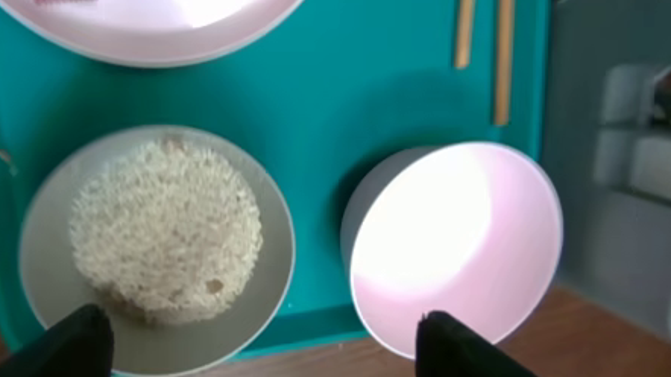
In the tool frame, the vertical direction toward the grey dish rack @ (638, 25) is up.
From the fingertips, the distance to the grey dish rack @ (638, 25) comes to 241 millimeters.
